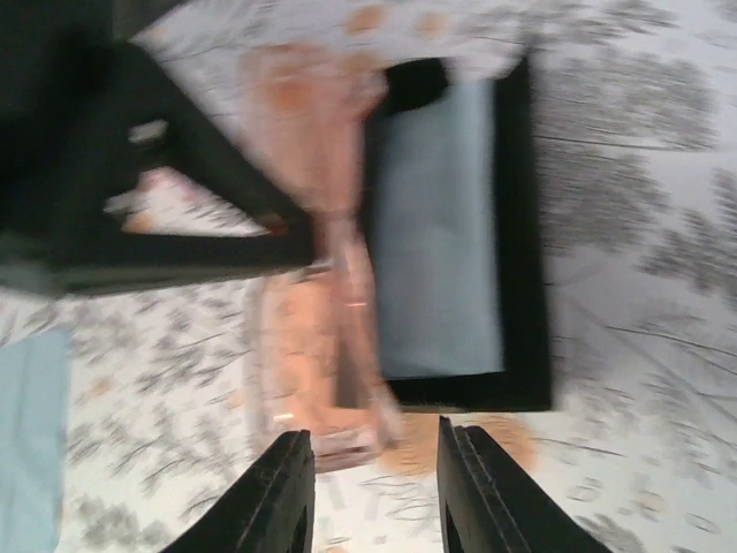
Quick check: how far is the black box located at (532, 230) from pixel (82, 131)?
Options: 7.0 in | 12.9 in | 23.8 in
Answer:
7.0 in
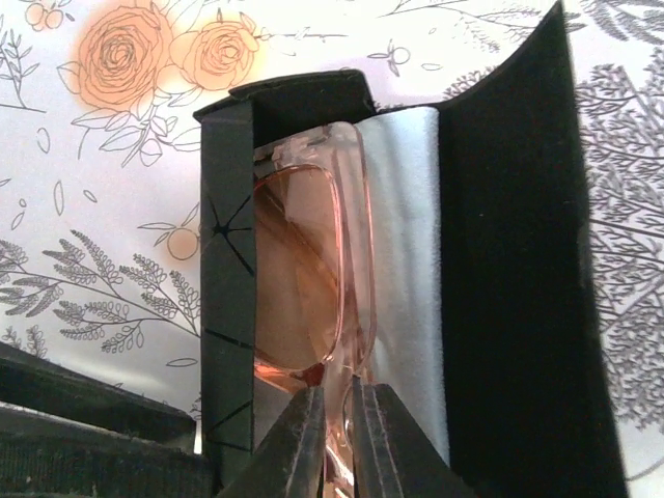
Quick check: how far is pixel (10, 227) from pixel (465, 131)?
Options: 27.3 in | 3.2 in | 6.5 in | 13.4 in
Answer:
6.5 in
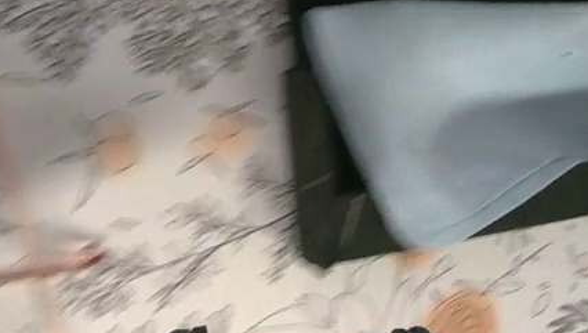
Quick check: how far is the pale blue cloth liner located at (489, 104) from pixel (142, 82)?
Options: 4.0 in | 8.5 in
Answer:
4.0 in
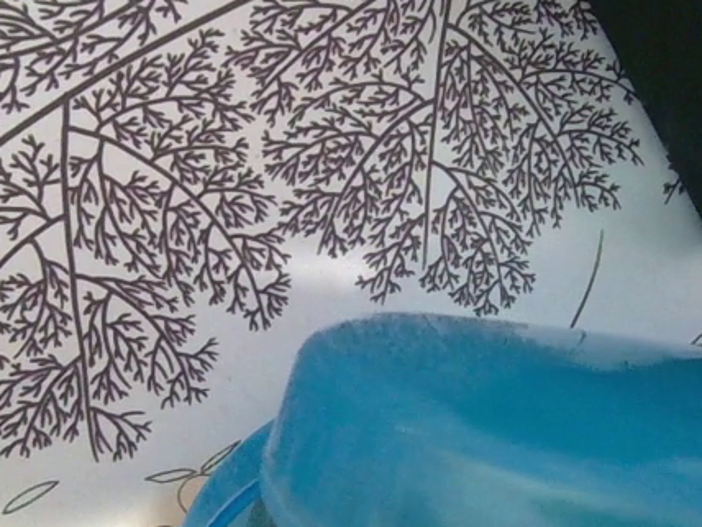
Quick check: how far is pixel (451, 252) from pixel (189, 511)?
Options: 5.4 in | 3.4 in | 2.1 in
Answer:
2.1 in
